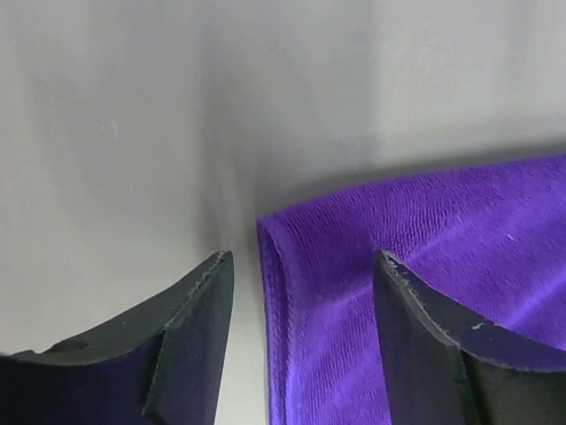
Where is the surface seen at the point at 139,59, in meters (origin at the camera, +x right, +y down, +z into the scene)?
(-0.041, -0.044, 0.130)

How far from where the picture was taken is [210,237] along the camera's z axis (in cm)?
15.2

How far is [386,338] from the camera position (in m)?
0.13

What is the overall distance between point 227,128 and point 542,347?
4.05 inches

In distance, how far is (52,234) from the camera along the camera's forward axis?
0.466 feet

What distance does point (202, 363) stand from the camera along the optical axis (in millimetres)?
108

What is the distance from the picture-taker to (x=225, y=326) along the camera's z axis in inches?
5.35

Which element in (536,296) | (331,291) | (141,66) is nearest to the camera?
(141,66)

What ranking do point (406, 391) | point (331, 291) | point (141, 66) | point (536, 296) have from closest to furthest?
point (406, 391) < point (141, 66) < point (331, 291) < point (536, 296)

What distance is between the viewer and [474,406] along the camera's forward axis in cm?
6.1

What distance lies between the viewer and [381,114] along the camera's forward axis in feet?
0.49

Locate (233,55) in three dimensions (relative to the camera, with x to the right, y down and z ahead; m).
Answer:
(-0.015, -0.047, 0.134)

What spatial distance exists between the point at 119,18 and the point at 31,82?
3.0 cm

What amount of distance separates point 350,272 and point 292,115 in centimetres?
5.9

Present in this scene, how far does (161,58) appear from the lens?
0.428 feet

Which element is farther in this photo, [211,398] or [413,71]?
[413,71]

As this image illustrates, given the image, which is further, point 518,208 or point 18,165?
point 518,208

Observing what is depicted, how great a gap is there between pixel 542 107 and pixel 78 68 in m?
0.16

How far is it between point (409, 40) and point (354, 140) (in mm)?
37

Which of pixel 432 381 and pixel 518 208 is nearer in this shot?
pixel 432 381

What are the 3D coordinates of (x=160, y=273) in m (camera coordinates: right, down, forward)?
(-0.042, 0.021, 0.154)

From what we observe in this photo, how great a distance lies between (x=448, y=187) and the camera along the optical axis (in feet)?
0.52

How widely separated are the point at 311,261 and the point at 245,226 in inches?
1.01
